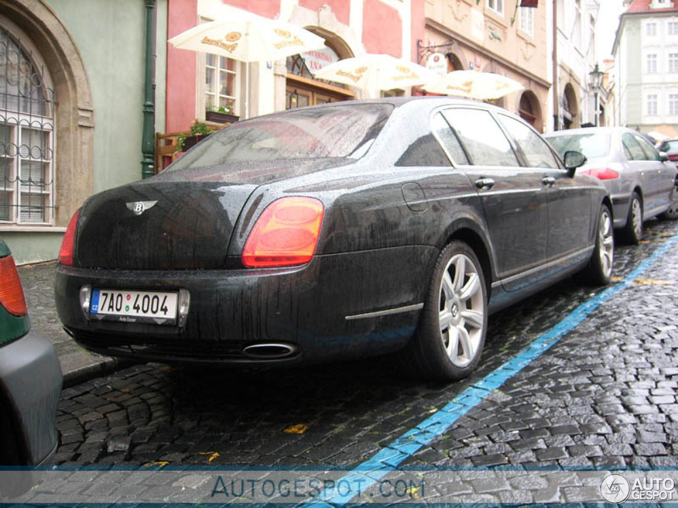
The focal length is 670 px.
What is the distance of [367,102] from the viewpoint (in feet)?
12.7

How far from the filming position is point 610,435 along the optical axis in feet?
9.05

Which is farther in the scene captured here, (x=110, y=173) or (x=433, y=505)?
(x=110, y=173)

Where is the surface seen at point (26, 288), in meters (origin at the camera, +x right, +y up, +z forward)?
(-2.90, -0.32, 6.20)

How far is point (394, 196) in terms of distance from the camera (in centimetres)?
312

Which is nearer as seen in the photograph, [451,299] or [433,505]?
[433,505]

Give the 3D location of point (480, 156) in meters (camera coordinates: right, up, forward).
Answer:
(0.88, 0.61, 4.17)

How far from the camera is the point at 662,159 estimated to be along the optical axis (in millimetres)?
10203

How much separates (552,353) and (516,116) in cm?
199

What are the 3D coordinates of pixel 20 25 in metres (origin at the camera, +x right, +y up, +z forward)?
(-3.72, 2.68, 7.82)

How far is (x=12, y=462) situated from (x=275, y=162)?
6.18ft

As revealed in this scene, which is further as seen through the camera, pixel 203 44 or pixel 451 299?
pixel 203 44

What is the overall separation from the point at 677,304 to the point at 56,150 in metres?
7.06

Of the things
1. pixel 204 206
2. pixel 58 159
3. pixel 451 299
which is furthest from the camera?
pixel 58 159

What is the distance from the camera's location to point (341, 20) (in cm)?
1294

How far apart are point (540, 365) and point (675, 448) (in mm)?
1219

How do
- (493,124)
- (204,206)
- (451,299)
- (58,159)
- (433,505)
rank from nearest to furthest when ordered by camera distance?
(433,505)
(204,206)
(451,299)
(493,124)
(58,159)

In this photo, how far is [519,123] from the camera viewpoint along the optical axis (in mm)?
5094

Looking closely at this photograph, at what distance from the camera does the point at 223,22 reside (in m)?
8.39

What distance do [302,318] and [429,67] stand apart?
12.5 metres

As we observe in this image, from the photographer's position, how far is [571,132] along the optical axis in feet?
29.7

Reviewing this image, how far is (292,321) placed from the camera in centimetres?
265

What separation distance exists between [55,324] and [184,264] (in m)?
2.56
